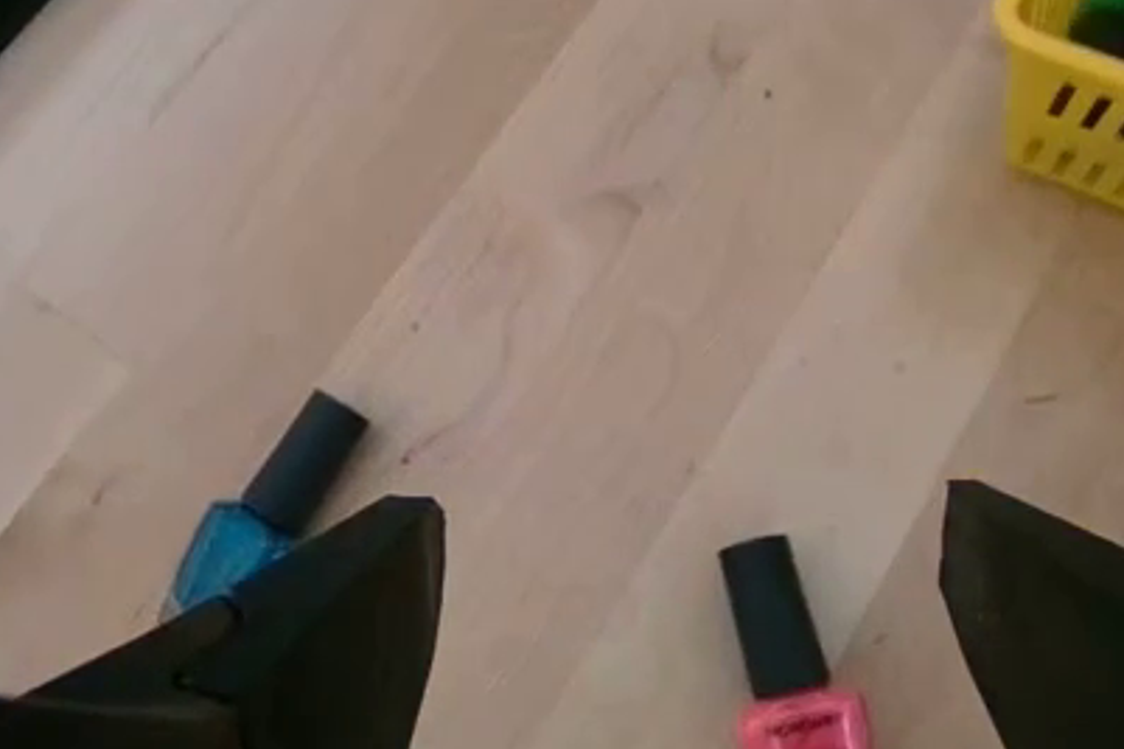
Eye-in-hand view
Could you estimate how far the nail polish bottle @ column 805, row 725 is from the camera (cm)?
The nail polish bottle @ column 805, row 725 sits about 17.6cm away.
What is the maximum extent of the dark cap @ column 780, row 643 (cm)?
I'd guess 3.1cm.
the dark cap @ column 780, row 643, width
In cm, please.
It's about 1.5cm across.
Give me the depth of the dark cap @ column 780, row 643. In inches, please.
About 7.2in from the camera.
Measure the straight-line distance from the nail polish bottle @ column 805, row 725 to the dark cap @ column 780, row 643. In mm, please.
About 16mm apart.
